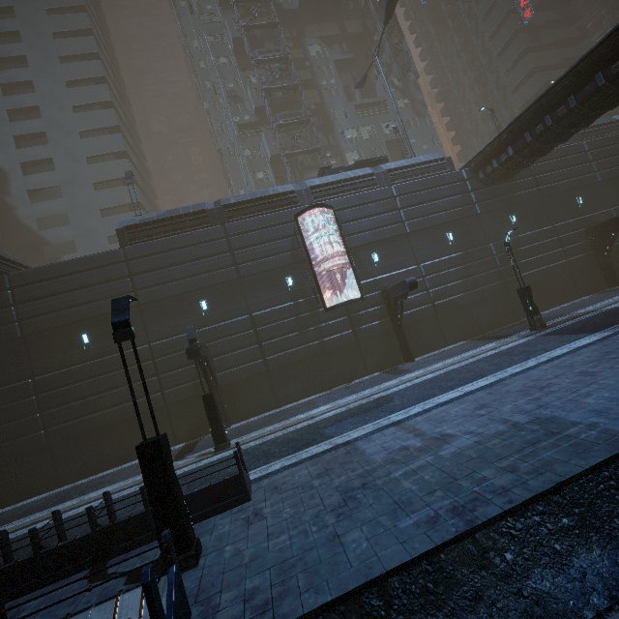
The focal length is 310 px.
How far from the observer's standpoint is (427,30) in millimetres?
55906

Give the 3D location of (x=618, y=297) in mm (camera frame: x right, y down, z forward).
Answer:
(19002, -743, 19031)

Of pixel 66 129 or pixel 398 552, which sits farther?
pixel 66 129

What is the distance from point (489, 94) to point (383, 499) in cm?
5908

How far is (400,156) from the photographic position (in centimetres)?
4188

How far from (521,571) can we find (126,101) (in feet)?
190

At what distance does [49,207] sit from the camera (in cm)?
3123

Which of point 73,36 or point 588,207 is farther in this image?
point 73,36

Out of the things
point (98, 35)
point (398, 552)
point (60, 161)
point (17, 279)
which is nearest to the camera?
point (398, 552)

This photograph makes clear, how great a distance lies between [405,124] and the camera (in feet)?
132

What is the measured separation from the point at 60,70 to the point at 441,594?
50.4 metres

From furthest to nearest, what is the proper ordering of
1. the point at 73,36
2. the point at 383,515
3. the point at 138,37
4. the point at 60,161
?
the point at 138,37
the point at 73,36
the point at 60,161
the point at 383,515

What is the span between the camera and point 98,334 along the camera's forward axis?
17625 millimetres

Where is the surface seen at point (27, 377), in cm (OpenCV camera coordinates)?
(-1529, 370, 1678)

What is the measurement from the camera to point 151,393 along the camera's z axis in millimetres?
17500

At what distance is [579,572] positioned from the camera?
4.29m

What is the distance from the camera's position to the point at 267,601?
4.55 m

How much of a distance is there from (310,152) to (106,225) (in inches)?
906

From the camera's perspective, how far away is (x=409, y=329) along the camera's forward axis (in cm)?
2088

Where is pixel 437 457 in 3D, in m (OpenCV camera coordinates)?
(2.91, 3.37, 7.04)

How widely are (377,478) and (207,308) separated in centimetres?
1458

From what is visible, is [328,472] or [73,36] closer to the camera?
[328,472]

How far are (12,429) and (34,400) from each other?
1665 millimetres
